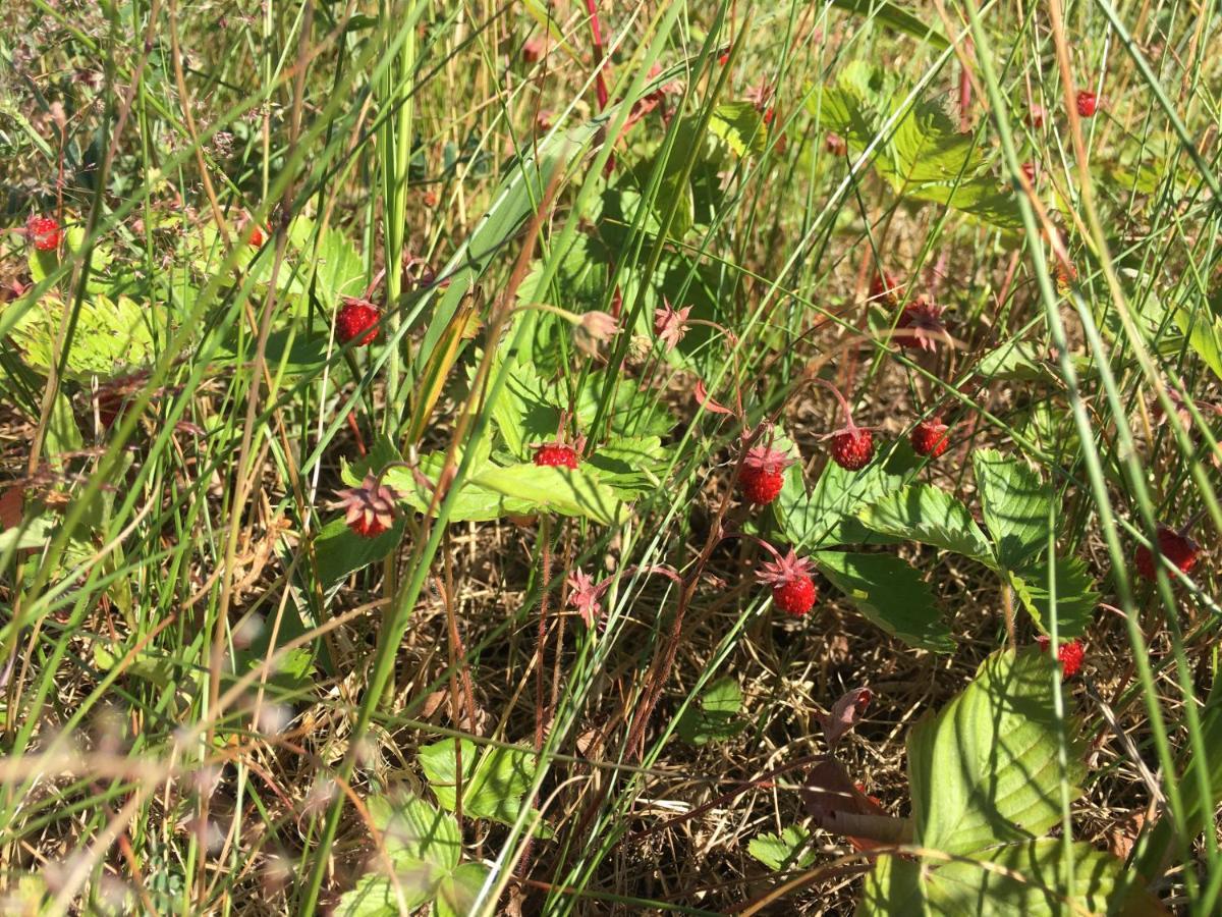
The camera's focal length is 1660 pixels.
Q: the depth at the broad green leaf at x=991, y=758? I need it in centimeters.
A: approximately 32.7 centimeters
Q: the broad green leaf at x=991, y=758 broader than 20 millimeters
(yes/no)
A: yes
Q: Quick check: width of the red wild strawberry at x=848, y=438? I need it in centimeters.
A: approximately 1.0 centimeters
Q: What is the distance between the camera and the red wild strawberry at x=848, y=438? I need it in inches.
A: approximately 14.3 inches
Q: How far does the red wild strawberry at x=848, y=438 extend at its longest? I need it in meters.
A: approximately 0.020 meters
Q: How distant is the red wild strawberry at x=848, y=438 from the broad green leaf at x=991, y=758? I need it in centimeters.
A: approximately 7.6 centimeters
